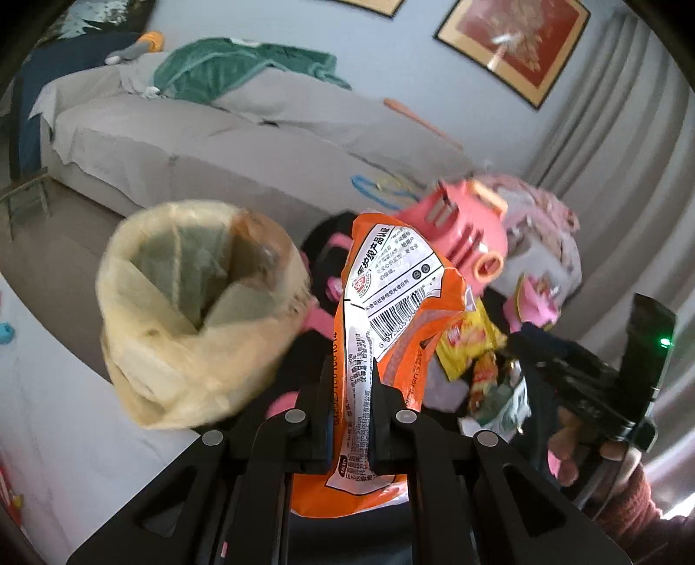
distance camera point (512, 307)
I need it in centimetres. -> Estimated at 46.2 centimetres.
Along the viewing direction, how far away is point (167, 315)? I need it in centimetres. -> It's 20.6 centimetres away.
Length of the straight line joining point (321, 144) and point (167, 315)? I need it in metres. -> Looks like 1.035 metres.
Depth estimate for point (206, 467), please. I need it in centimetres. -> Maybe 5.1 centimetres.
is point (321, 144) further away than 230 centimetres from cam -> no
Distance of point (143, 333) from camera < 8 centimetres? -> no
